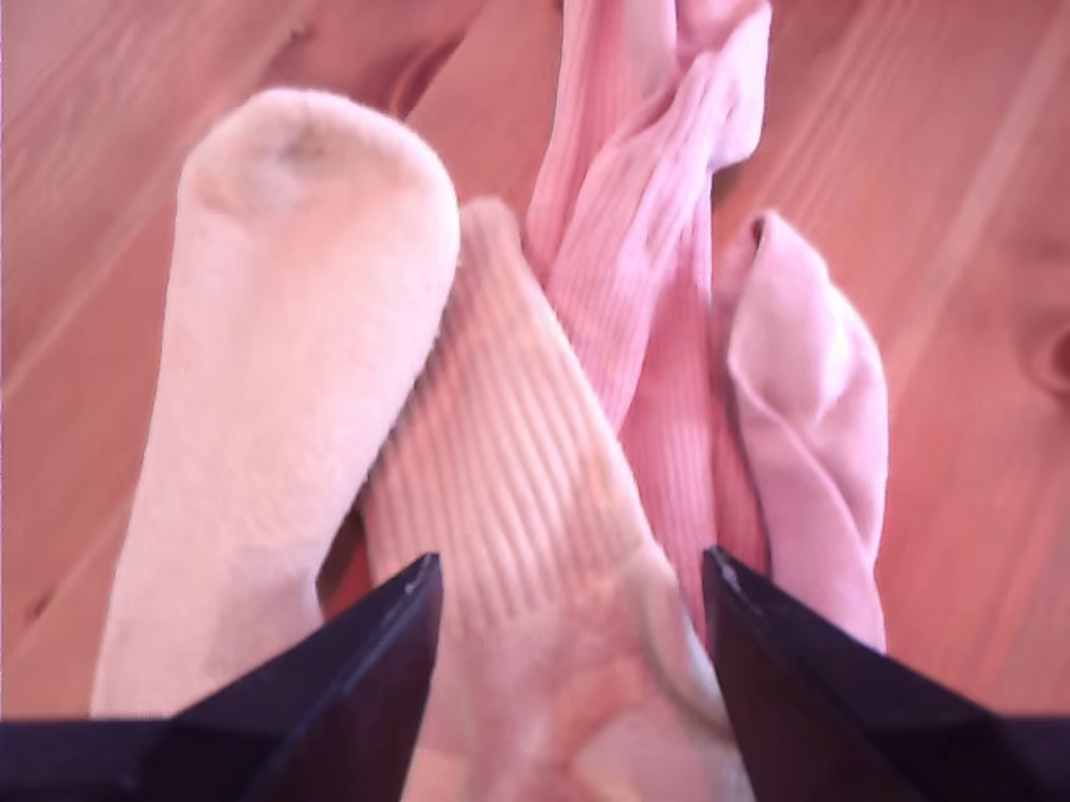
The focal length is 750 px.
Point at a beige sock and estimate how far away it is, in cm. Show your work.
Position in the image: (313, 259)
Opposite edges: (158, 395), (387, 433)
Span in pixels = sqrt((387 - 158)^2 + (433 - 395)^2) = 232 px
Physical span: about 4.6 cm
Depth = focal length * physical span / span in pixels = 750 * 4.6 / 232 = 14.9 cm
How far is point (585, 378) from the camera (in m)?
0.152
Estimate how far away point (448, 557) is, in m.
0.141
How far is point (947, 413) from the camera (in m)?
0.168
